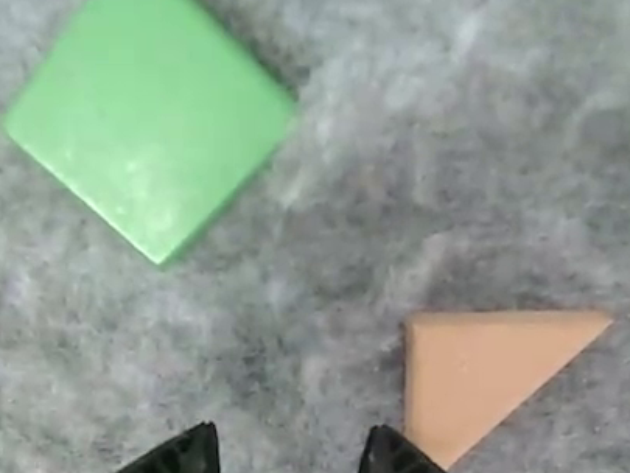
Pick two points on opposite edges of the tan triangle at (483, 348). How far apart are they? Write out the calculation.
True size ≈ 2.1 cm
Edge pixels: (452, 312), (526, 398)
Size in pixels = √((526 − 452)² + (398 − 312)²) = 113 px
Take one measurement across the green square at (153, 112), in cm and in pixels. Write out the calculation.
True size ≈ 3.5 cm
Edge pixels: (61, 31), (239, 188)
Size in pixels = √((239 − 61)² + (188 − 31)²) = 237 px
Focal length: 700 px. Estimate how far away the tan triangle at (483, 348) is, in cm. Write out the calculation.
Depth = focal length × true size ÷ size in pixels = 700 × 2.1 ÷ 113 = 13.0 cm
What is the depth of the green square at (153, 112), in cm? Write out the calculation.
Depth = focal length × true size ÷ size in pixels = 700 × 3.5 ÷ 237 = 10.3 cm
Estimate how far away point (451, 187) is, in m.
0.123
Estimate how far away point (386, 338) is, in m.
0.132
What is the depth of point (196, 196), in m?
0.115
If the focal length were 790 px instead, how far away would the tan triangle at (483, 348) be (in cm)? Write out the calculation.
Depth = focal length × true size ÷ size in pixels = 790 × 2.1 ÷ 113 = 14.7 cm
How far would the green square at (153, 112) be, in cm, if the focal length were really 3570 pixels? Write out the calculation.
Depth = focal length × true size ÷ size in pixels = 3570 × 3.5 ÷ 237 = 52.7 cm
